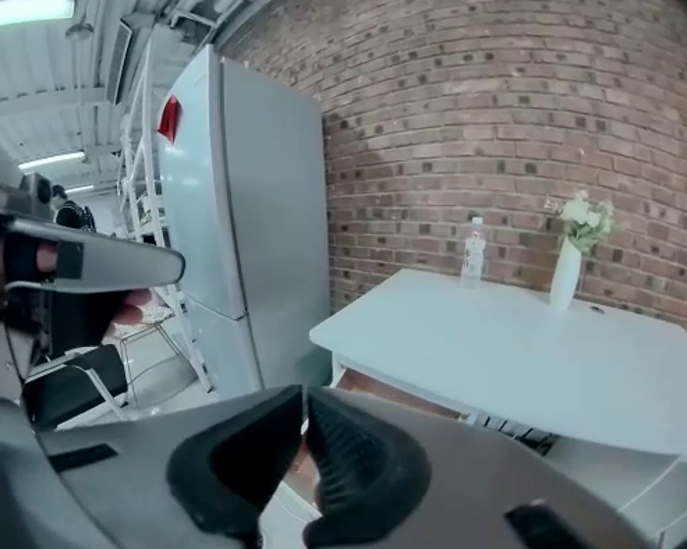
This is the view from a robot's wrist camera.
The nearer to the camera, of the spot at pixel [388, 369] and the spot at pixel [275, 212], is the spot at pixel [388, 369].
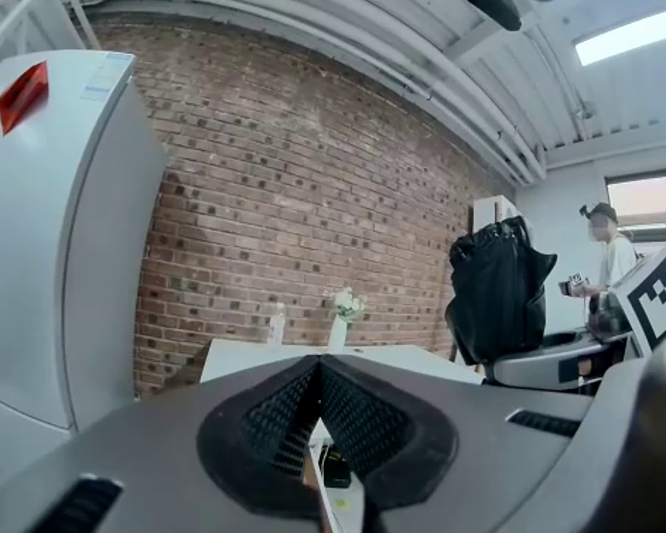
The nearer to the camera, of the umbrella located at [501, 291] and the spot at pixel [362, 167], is the umbrella located at [501, 291].
